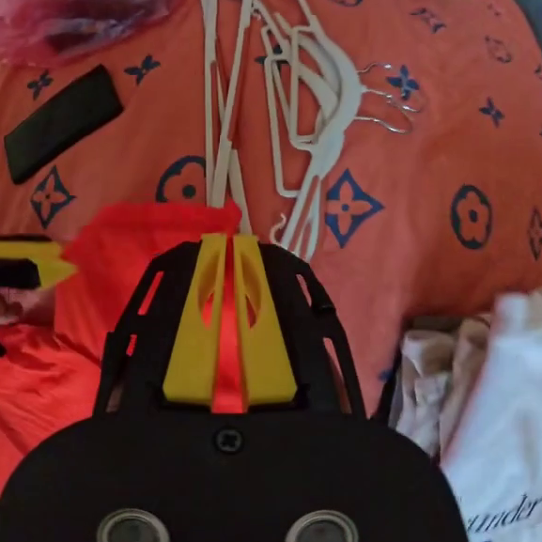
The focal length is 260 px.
Operator: How far back from the lens is the spot at (x=50, y=106)?
(1) 19.8 cm
(2) 33.9 cm
(3) 11.6 cm
Robot: (1) 19.8 cm
Operator: How far into the scene is the spot at (x=173, y=191), counting from the camera?
(1) 84.7 cm
(2) 11.6 cm
(3) 43.6 cm
(4) 22.5 cm
Robot: (4) 22.5 cm
Operator: Distance of the spot at (x=260, y=25) from the lens?
(1) 21.9 cm
(2) 43.4 cm
(3) 5.6 cm
(4) 11.1 cm
Robot: (1) 21.9 cm
